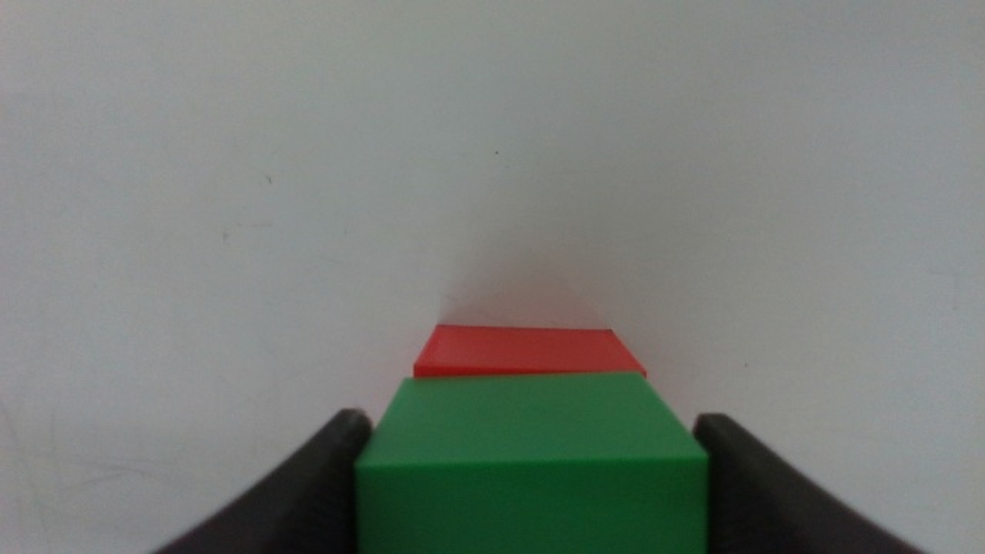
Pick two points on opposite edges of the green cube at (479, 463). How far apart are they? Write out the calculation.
True span ≈ 5.3 cm
Edges: (357, 463), (707, 463)
Apparent span = 707 - 357 = 350 px
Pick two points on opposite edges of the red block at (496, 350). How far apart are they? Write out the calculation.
True span ≈ 5.4 cm
Edges: (422, 350), (628, 350)
Apparent span = 628 - 422 = 206 px
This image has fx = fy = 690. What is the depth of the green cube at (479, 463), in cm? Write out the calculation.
Distance from the camera = focal length · true span / apparent span = 690 · 5.3 / 350 = 10.4 cm
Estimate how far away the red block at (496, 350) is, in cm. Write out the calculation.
Distance from the camera = focal length · true span / apparent span = 690 · 5.4 / 206 = 18.1 cm
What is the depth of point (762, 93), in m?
0.19
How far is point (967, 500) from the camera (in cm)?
19.8
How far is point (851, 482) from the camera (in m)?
0.20
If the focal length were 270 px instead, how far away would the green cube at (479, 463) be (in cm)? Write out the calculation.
Distance from the camera = focal length · true span / apparent span = 270 · 5.3 / 350 = 4.1 cm
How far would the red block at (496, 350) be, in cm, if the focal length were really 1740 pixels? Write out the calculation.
Distance from the camera = focal length · true span / apparent span = 1740 · 5.4 / 206 = 45.6 cm
